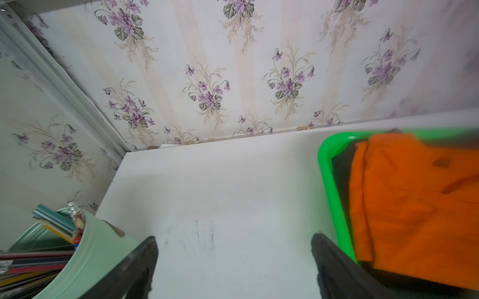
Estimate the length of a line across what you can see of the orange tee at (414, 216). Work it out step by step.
Physical span ≈ 19.9 cm
Edges: (414, 136), (414, 276)
Span in the image = 276 − 136 = 140 px
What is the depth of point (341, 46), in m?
0.37
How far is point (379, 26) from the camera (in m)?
0.35
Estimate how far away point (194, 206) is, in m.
0.38
